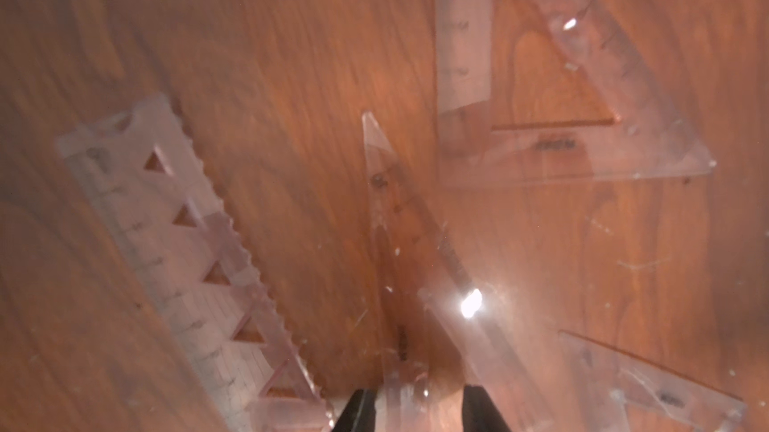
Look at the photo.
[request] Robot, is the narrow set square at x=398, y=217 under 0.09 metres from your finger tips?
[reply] Yes
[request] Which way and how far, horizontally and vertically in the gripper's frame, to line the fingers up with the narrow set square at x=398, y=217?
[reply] Left by 0.008 metres, then up by 0.048 metres
